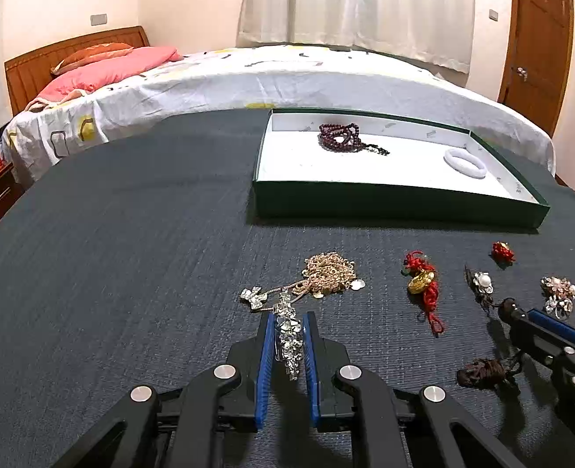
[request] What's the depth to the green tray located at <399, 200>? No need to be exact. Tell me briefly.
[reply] Maybe 21 centimetres.
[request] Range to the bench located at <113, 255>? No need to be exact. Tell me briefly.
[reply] Approximately 19 centimetres.
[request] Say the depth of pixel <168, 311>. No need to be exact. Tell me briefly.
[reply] Close to 16 centimetres.
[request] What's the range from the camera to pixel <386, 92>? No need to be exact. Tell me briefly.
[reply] About 52 centimetres.
